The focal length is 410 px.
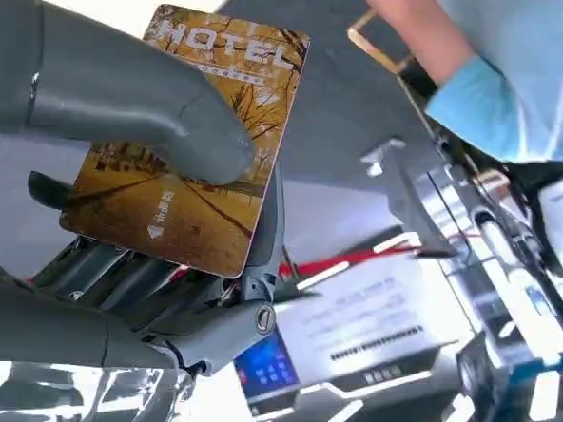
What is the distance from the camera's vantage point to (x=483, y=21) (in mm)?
657

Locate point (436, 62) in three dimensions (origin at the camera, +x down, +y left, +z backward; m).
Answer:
(-0.238, -0.244, -0.690)

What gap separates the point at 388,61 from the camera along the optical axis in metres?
2.25

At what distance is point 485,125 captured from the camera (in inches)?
27.96

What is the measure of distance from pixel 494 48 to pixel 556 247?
4.786 ft

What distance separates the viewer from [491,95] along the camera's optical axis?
2.260 feet

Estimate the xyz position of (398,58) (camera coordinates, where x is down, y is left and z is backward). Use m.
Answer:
(-0.815, -0.618, -2.286)

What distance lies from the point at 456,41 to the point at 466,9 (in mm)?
49

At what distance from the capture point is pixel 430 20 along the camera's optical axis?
0.66 metres

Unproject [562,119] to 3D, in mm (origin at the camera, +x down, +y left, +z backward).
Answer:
(-134, -409, -650)

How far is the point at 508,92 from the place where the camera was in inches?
26.82

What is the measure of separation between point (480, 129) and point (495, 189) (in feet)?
4.85

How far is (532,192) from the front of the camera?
1896mm

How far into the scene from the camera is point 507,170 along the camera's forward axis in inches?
79.91

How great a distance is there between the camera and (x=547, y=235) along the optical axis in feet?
5.99
